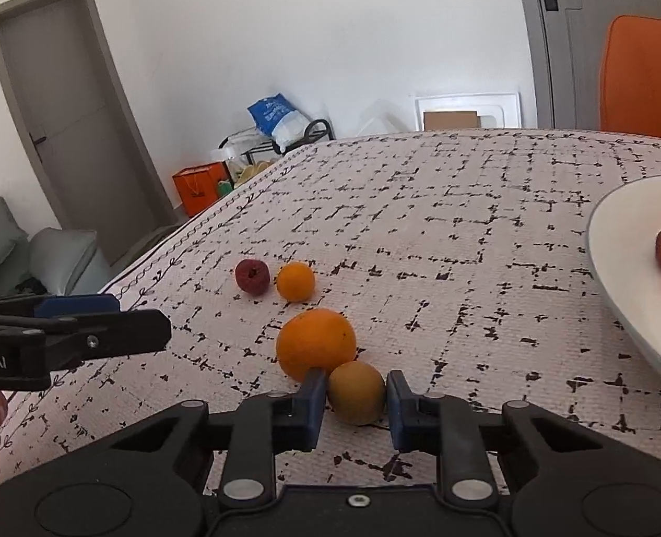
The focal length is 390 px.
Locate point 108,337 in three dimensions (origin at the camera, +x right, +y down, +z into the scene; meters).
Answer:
(-0.087, 0.026, 0.133)

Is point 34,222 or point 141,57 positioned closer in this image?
point 34,222

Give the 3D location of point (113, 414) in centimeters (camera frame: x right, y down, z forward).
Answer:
(-13.6, 8.7, 20.1)

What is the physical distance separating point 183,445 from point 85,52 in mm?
2885

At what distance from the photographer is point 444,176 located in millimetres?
335

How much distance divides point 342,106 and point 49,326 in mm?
1882

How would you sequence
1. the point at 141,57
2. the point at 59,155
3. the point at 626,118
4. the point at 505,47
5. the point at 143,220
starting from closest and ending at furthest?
1. the point at 626,118
2. the point at 505,47
3. the point at 59,155
4. the point at 141,57
5. the point at 143,220

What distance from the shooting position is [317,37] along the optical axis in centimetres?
162.9

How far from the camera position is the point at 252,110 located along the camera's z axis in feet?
5.844

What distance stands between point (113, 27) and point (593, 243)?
290.9 centimetres

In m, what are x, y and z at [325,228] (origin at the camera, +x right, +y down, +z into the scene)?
(-0.004, -0.031, 0.307)

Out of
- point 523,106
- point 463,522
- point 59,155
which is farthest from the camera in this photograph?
point 59,155

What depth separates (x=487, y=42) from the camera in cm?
128.8

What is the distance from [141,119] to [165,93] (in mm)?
253

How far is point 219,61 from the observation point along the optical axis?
194.5 centimetres

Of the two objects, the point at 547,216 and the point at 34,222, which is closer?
the point at 547,216

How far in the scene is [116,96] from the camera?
2.168 metres

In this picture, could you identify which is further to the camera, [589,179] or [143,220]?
[143,220]

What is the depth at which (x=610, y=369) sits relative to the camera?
0.136 metres

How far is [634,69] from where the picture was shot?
0.422m

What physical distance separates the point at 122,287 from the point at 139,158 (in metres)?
2.480

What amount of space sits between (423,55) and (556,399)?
1670 millimetres

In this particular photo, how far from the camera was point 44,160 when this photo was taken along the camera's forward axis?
190.7cm
